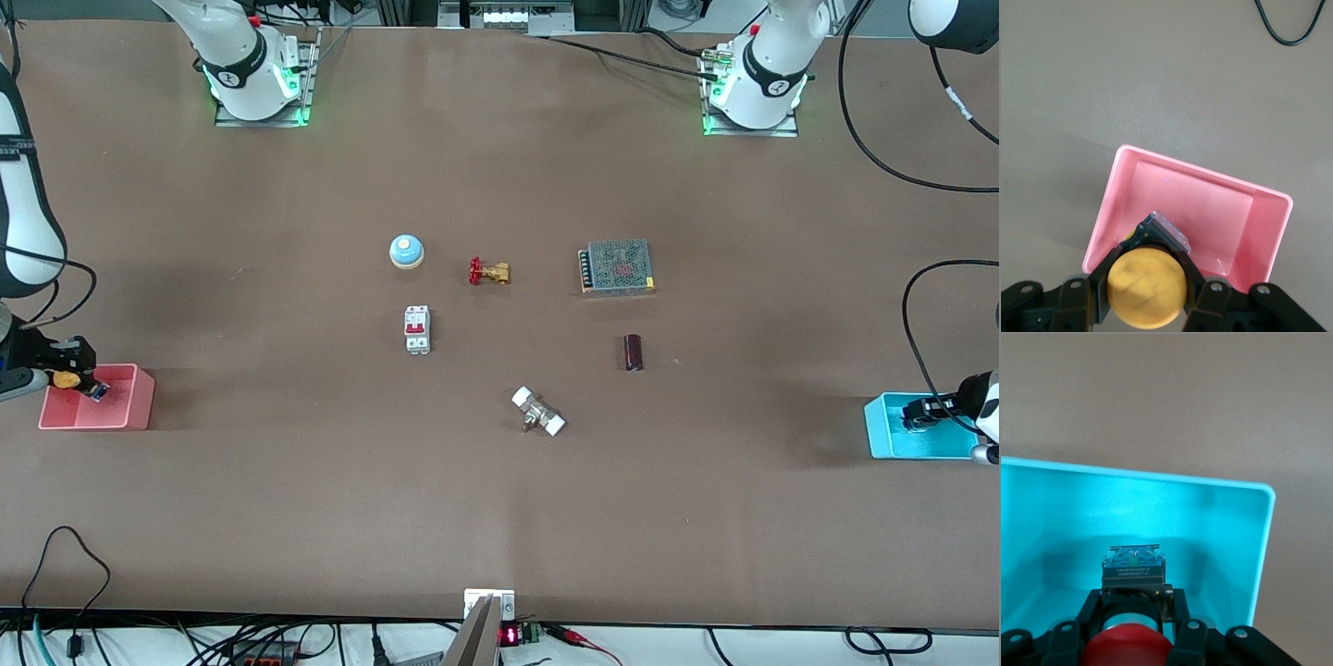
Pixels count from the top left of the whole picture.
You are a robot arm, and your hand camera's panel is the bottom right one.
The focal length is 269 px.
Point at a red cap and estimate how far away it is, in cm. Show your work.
Pixel: (1126, 649)
Edge pixels: (1087, 644), (1170, 644)
Span in the image = 1170 - 1087 = 83 px
Real span ≈ 3.2 cm
Depth = focal length · real span / span in the image = 269 · 3.2 / 83 = 10.4 cm
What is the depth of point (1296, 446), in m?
0.203
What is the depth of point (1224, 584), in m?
0.178
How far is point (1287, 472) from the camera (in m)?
0.206
